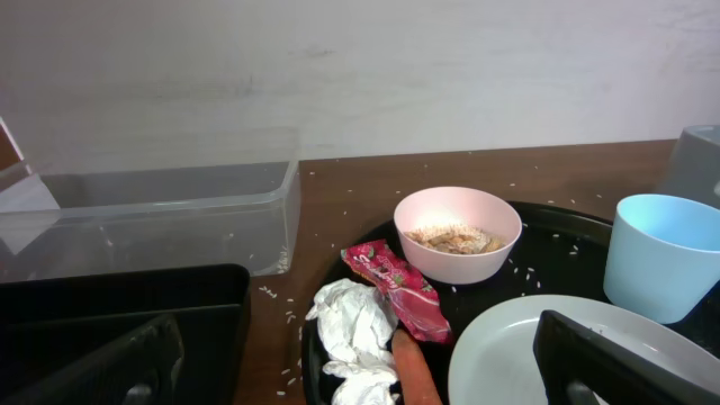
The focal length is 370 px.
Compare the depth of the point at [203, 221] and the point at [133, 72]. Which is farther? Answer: The point at [133, 72], by depth.
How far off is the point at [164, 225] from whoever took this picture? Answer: 12.6 inches, roughly.
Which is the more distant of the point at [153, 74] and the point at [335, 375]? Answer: The point at [153, 74] lies farther out.
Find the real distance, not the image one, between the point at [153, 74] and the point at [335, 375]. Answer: Close to 20.9 inches.
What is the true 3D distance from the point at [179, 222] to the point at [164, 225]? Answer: Approximately 0.6 inches.
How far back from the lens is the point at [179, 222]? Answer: It's about 12.5 inches away.
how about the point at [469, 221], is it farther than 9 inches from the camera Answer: yes
